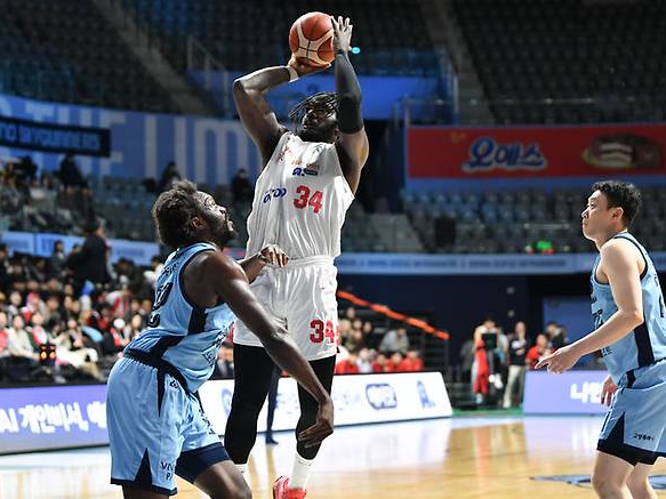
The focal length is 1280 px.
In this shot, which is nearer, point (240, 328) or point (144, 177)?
point (240, 328)

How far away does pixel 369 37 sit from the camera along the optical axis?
3191 centimetres

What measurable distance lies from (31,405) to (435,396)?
8.09m

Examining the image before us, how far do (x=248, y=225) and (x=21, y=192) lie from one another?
593 inches

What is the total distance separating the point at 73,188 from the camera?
22.4 m

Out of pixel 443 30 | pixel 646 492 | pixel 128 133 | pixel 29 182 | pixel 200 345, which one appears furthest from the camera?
pixel 443 30

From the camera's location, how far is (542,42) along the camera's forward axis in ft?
106

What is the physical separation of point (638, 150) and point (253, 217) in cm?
2481

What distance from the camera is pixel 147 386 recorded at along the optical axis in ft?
16.4

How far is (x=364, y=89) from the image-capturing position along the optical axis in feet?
99.2

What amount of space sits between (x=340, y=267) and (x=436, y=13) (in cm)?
880

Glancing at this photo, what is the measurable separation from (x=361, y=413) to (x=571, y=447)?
15.8 feet

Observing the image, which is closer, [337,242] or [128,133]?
[337,242]

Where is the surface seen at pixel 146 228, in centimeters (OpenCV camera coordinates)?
(-354, -39, 2430)

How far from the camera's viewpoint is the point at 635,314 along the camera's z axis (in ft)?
18.4

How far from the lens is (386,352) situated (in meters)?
23.7

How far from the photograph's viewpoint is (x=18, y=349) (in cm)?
1557

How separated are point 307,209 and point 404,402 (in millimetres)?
12484

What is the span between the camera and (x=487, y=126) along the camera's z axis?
1189 inches

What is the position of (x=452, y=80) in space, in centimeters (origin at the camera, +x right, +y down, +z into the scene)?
(282, -397, 3012)

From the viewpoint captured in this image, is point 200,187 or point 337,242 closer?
point 337,242

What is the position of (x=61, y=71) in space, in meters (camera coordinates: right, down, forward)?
(-5.48, -3.59, 25.73)

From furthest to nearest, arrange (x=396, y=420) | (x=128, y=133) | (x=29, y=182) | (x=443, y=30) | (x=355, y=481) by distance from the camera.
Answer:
(x=443, y=30), (x=128, y=133), (x=29, y=182), (x=396, y=420), (x=355, y=481)
